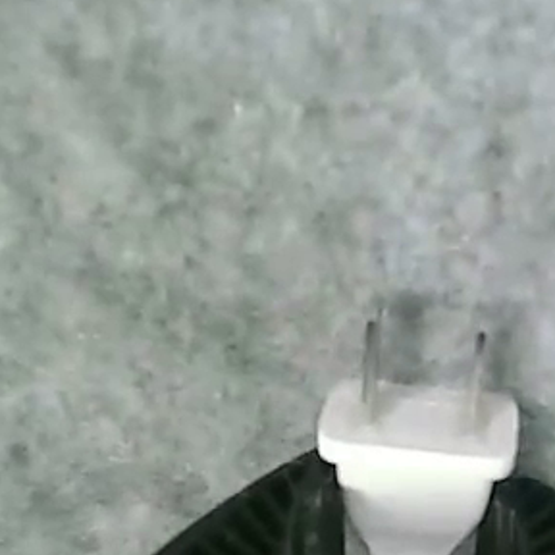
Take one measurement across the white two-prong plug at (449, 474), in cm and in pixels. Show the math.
True size ≈ 2.5 cm
Edges: (348, 509), (517, 451)
Size in the image = √((517 - 348)² + (509 - 451)²) = 179 px
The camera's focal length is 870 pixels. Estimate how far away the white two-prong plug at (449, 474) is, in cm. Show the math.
Depth = focal length · true size / size in the image = 870 · 2.5 / 179 = 12.2 cm
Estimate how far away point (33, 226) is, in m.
0.12
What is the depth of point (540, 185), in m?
0.12
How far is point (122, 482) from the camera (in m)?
0.14
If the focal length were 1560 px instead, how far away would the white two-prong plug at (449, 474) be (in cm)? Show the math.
Depth = focal length · true size / size in the image = 1560 · 2.5 / 179 = 21.8 cm
